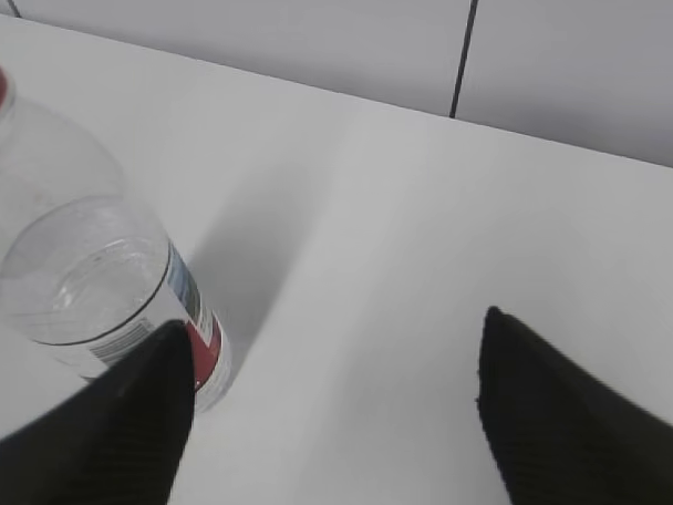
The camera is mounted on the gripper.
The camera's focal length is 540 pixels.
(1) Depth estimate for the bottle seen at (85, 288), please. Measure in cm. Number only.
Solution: 18.8
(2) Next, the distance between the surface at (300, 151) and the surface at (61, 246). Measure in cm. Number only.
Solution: 25.9
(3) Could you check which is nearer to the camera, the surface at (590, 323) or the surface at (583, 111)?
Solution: surface at (590, 323)
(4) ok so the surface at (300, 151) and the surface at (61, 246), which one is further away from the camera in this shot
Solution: surface at (300, 151)
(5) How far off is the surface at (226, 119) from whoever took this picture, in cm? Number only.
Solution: 43.4
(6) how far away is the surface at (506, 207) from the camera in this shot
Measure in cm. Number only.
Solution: 38.0
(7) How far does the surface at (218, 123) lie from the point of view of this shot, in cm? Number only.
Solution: 43.1
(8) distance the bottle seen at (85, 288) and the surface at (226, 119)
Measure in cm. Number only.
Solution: 27.3
